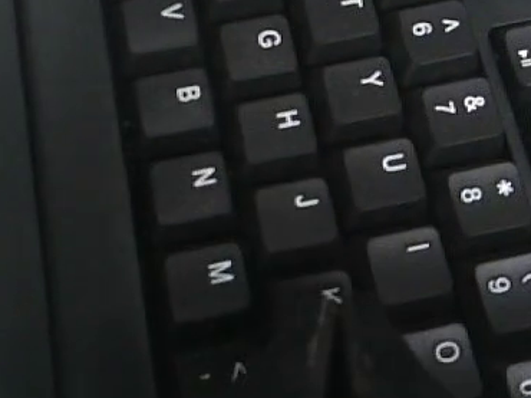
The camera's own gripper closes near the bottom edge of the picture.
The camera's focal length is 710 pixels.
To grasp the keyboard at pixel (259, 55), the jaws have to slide left.
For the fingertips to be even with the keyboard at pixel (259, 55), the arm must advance 0.046 m.
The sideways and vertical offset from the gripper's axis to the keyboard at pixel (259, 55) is 0.015 m left and 0.047 m up.
